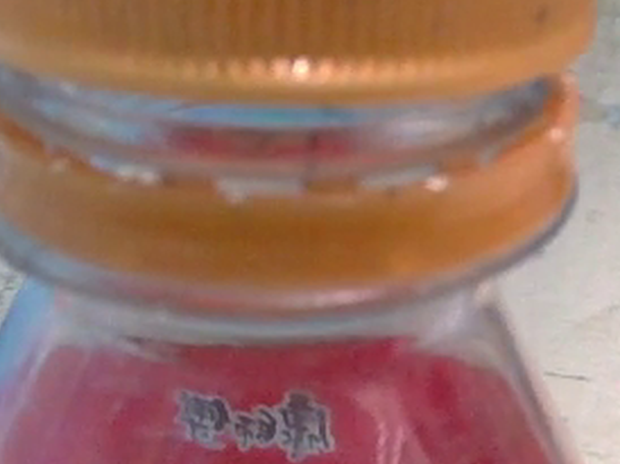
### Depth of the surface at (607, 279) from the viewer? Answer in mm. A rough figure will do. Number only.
361

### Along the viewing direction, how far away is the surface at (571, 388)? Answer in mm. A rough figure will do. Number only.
320

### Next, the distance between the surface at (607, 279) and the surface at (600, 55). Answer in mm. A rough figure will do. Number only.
198

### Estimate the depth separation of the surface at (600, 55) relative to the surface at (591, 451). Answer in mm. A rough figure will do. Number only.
219

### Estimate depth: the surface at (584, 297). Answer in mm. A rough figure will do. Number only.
356

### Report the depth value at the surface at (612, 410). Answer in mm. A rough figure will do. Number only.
306

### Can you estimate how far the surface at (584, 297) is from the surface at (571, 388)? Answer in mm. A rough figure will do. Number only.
49

